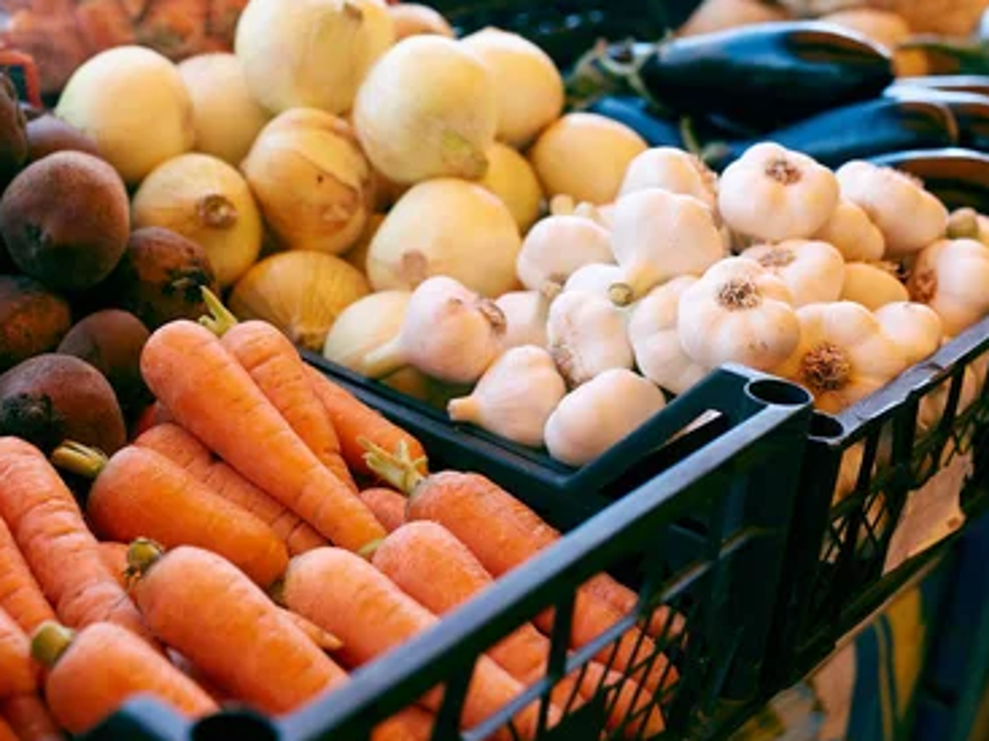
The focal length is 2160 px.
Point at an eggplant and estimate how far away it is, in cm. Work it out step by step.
Pixel: (855, 133)
Opposite edges: (702, 154), (955, 119)
Span in pixels = √((955 − 702)² + (154 − 119)²) = 255 px
Actual span ≈ 19.0 cm
Distance = focal length × actual span / span in pixels = 2160 × 19.0 / 255 = 160.9 cm
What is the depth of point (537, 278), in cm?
141.7
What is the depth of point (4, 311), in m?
1.332
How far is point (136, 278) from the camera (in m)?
1.394
